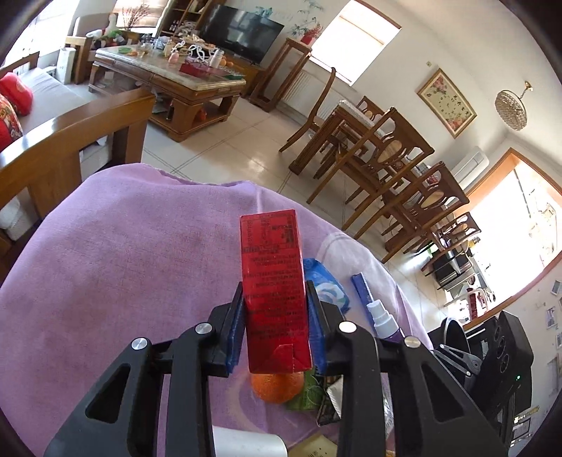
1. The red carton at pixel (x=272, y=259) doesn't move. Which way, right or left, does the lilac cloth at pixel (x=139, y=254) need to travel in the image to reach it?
right
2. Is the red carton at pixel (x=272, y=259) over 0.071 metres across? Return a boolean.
false
